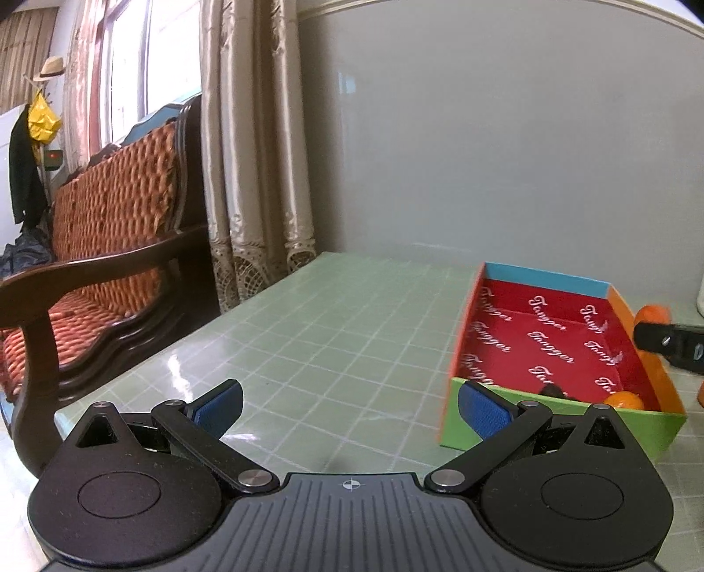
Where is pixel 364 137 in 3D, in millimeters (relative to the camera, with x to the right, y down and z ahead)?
(22, -309, 558)

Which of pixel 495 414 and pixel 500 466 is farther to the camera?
pixel 495 414

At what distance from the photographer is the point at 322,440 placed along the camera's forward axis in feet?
0.675

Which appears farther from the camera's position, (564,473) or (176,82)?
(176,82)

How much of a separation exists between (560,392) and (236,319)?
0.336 meters

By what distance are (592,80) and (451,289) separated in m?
0.437

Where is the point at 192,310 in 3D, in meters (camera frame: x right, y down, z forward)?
(-0.350, 0.015, 0.663)

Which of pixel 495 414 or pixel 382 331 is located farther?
pixel 382 331

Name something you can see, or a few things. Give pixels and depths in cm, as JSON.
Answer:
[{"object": "shallow box", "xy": [559, 348], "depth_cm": 28.2}, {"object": "wooden bench", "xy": [97, 273], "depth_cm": 43.3}]

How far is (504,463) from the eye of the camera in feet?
0.216

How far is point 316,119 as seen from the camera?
582 millimetres

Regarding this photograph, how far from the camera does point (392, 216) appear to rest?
594 mm

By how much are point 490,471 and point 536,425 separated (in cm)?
2.7

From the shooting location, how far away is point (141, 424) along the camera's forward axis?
3.14 inches

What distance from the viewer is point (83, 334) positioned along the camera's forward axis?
0.615 metres

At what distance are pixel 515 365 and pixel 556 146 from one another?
384mm

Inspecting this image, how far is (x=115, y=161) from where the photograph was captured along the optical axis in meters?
0.774

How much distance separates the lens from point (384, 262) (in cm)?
54.5
